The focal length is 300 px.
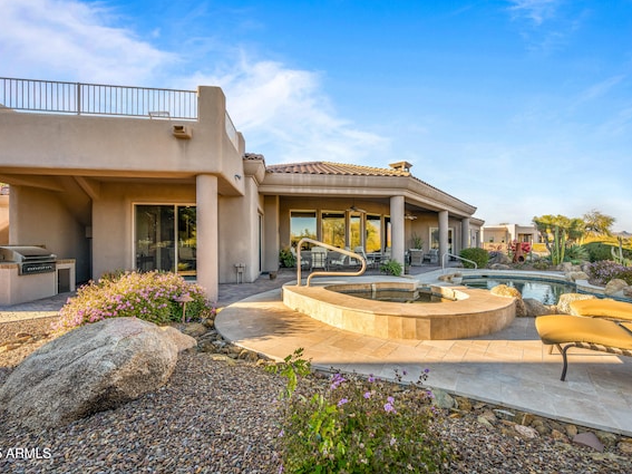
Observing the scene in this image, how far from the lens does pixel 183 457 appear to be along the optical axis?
214cm

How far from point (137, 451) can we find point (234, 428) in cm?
66

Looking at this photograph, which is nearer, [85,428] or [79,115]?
[85,428]

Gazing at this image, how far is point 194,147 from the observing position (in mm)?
7305

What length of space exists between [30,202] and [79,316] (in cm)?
705

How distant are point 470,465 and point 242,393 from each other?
80.8 inches

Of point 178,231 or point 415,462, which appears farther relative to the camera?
point 178,231

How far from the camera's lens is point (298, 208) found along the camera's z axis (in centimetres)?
1446

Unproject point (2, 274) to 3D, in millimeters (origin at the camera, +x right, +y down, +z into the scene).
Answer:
(-7452, 901, 7576)

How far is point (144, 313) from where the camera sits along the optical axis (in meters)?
5.36

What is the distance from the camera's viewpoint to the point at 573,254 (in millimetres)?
16034

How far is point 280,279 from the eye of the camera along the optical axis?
11148 millimetres

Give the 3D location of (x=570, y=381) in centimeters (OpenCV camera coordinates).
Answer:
(277, 158, 320)

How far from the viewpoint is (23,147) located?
7026 mm

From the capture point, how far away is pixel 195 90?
751 centimetres

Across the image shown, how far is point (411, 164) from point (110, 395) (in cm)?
1440

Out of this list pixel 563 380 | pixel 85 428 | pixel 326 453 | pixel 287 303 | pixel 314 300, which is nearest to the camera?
pixel 326 453

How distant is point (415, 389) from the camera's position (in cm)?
296

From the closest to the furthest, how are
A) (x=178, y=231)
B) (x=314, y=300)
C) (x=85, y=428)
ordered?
(x=85, y=428), (x=314, y=300), (x=178, y=231)

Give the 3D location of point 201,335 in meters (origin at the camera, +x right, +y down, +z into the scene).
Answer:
(-1.90, 1.64, 5.16)

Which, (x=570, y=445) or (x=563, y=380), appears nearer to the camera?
(x=570, y=445)

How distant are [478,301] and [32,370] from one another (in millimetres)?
6307

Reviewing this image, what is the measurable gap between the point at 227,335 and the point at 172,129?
200 inches
